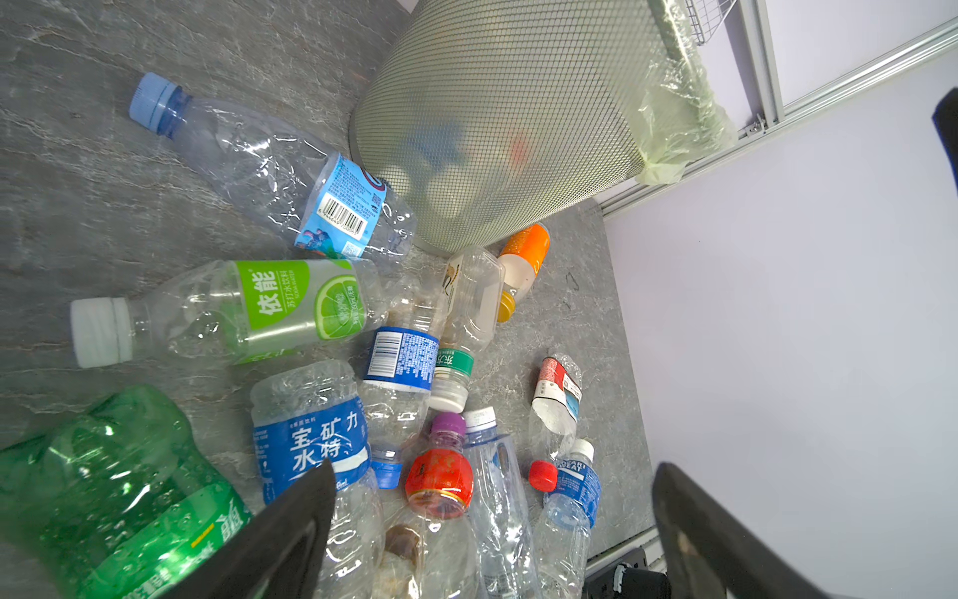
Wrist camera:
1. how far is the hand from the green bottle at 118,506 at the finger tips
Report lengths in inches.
Approximately 6.5 in.
